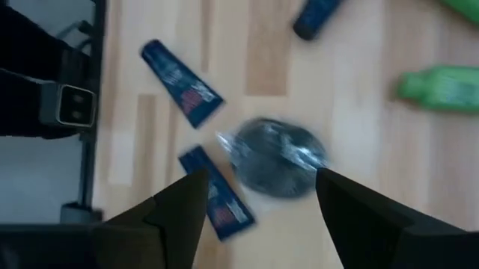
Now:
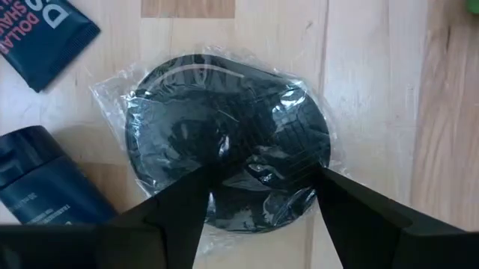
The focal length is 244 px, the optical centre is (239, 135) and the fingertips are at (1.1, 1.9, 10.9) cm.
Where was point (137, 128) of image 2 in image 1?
[235, 153]
